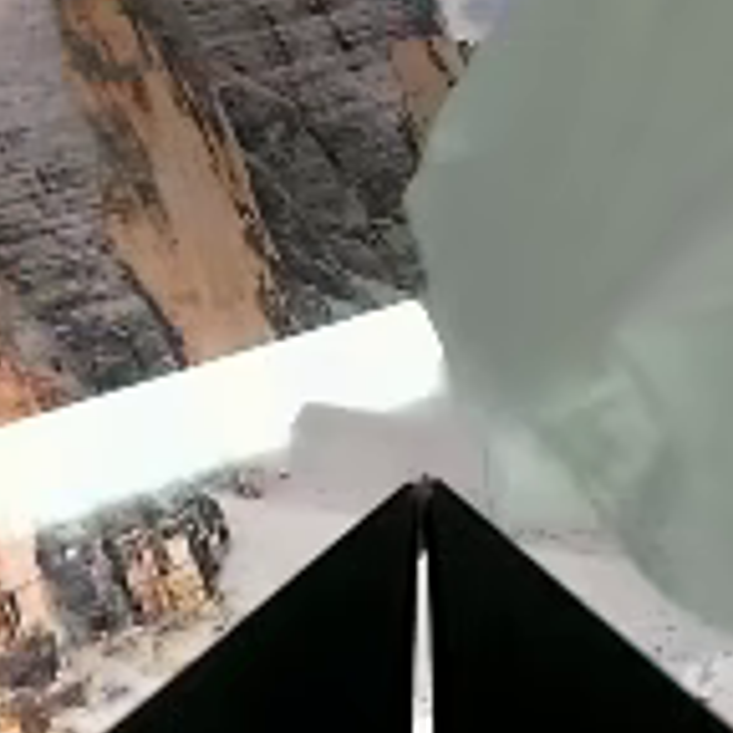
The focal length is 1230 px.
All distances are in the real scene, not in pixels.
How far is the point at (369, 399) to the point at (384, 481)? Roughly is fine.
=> 2 in
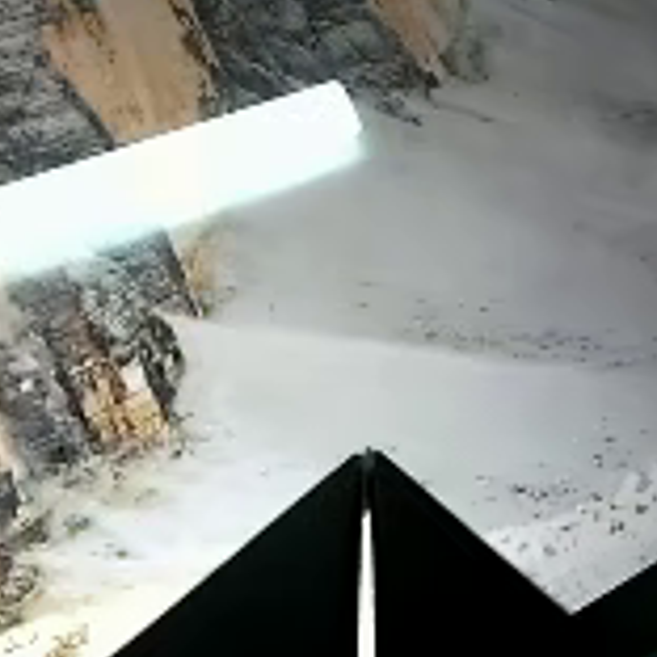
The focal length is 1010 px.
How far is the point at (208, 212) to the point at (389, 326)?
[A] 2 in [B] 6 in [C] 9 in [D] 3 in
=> B
